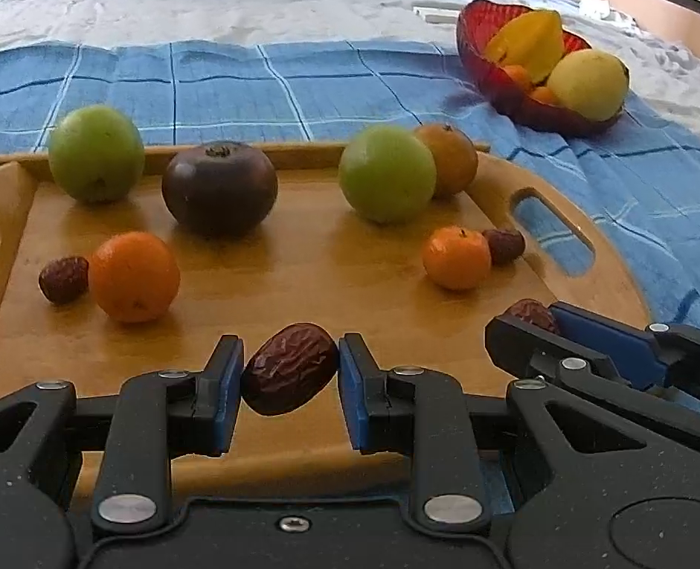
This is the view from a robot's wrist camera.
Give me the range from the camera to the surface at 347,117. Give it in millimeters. Close to 485 mm.
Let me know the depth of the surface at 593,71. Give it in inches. That's 19.8 in.
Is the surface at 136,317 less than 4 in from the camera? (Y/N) N
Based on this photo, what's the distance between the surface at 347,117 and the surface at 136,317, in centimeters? That's roughly 31.3 cm.
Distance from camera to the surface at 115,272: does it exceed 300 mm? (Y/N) N
